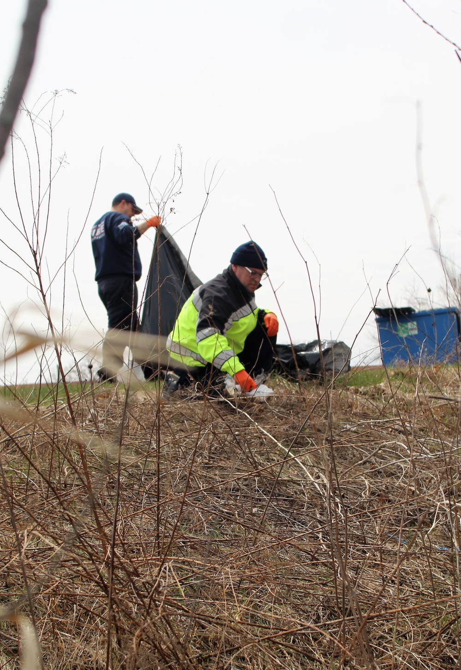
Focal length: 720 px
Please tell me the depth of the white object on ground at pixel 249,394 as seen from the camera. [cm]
475.2
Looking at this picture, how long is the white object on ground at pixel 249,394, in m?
0.314
